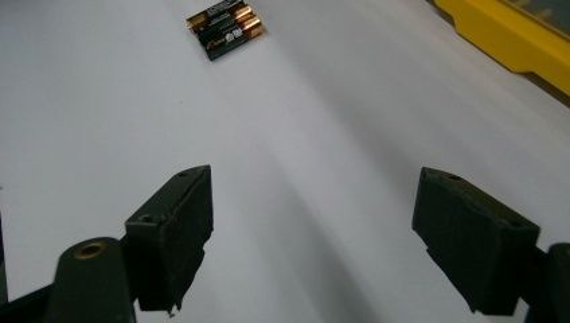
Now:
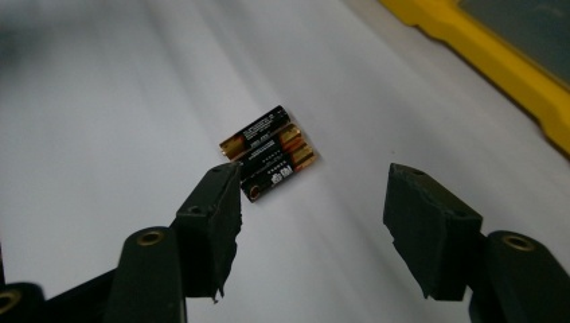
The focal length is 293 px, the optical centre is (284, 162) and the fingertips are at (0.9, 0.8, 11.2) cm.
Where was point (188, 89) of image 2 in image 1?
out of view
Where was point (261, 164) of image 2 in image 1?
[218, 30]
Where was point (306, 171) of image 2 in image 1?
[256, 39]
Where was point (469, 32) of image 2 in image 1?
out of view
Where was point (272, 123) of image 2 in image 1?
[229, 4]
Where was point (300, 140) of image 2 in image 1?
[251, 14]
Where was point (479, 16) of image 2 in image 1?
out of view
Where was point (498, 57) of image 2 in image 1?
out of view
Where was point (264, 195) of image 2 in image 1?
[221, 56]
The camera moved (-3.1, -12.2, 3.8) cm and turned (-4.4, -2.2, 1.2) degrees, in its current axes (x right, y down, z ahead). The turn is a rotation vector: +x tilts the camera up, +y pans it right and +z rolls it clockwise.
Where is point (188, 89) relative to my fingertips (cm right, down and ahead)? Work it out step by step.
Match in image 1: out of view, so can't triangulate
Depth ≈ 23.5 cm
Right of the camera = (x - centre x) · depth / focal length = (188 - 284) · 23.5 / 293 = -7.7 cm
Down from the camera = (y - centre y) · depth / focal length = (89 - 162) · 23.5 / 293 = -5.9 cm
From the fingertips = (right, down, depth) - fingertips = (-7.7, -5.9, 23.5) - (0.9, 0.8, 11.2) = (-8.6, -6.7, 12.3) cm
If I closed now, would that point be between the fingertips? no
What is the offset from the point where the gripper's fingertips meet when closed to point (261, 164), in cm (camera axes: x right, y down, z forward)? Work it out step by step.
Match in image 1: (218, 30)
Lens distortion: small
With the camera's turn undone = (218, 30) rotated by (4.4, 2.2, -1.2) degrees = (224, 5)
Shift in y = 5 - 164 = -159 px
Pixels from centre = 5 - 162 = -157 px
Depth = (focal length · move down - pixels from centre · move ahead) / shift = (293 · (-12.2) - (-157) · 3.8) / (-159) = (-3574.6 - (-596.6)) / (-159) = -2978 / (-159) = 18.7 cm
Right of the camera = (x - centre x) · depth / focal length = (261 - 284) · 18.7 / 293 = -1.5 cm
Down from the camera = (y - centre y) · depth / focal length = (164 - 162) · 18.7 / 293 = 0.1 cm
From the fingertips = (right, down, depth) - fingertips = (-1.5, 0.1, 18.7) - (0.9, 0.8, 11.2) = (-2.4, -0.7, 7.5) cm
If I closed now, would that point be between the fingertips? no
